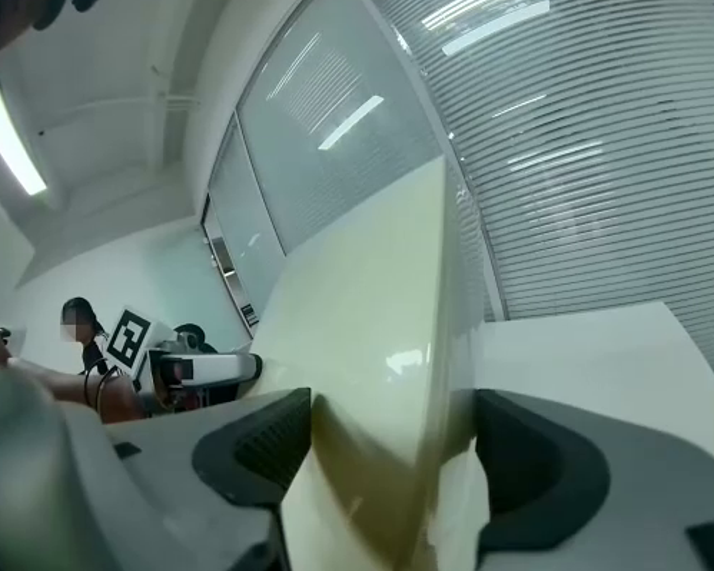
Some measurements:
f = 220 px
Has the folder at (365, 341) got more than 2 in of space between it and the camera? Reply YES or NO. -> YES
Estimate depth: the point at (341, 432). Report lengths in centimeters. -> It's about 8.0 cm away.
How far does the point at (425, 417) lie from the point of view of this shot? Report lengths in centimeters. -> Around 6.0 cm.
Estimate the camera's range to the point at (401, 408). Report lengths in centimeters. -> Around 6.7 cm.
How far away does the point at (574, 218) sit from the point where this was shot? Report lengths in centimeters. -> It's roughly 36.2 cm from the lens.
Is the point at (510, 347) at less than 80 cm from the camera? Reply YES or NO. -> YES
